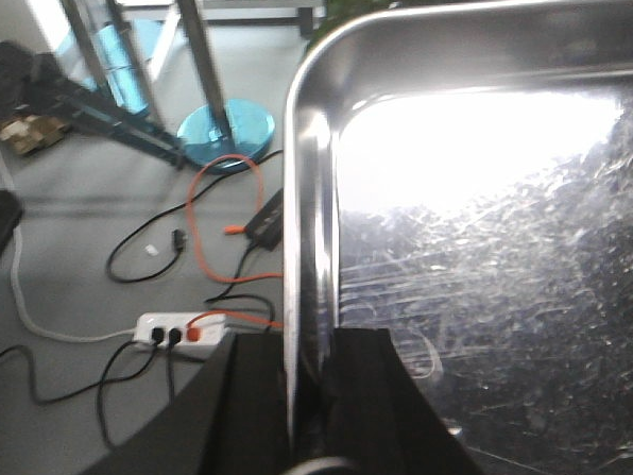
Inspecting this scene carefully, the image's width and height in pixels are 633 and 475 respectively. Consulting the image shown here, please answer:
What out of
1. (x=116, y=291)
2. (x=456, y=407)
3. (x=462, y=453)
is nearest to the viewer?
(x=462, y=453)

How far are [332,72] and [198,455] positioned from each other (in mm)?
151

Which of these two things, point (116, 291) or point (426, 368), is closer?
point (426, 368)

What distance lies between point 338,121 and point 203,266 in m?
1.087

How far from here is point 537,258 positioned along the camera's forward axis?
181 mm

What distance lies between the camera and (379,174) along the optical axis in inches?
7.51

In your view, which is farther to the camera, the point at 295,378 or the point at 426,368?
the point at 426,368

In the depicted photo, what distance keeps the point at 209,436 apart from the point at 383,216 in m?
0.115

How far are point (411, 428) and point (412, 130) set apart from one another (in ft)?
0.442

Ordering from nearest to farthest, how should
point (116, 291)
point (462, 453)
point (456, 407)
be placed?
point (462, 453) → point (456, 407) → point (116, 291)

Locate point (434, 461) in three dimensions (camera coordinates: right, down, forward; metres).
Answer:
(0.017, 0.033, 0.080)

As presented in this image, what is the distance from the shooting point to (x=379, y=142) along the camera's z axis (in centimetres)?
19.7

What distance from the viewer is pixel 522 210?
0.185m

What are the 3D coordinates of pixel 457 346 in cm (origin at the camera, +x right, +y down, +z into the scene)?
(4.5, 3.5, 17.2)

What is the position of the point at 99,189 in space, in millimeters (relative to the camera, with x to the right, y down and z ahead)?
(-625, -138, 1493)

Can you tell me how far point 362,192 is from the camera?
188 millimetres

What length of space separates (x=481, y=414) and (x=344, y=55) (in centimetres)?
13.0

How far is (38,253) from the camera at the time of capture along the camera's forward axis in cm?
134.4

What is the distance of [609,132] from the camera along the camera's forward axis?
0.654 ft

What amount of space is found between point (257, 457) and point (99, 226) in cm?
143.3

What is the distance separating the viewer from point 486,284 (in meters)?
0.178

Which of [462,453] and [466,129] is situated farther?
[466,129]

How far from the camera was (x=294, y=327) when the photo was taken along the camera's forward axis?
0.405ft
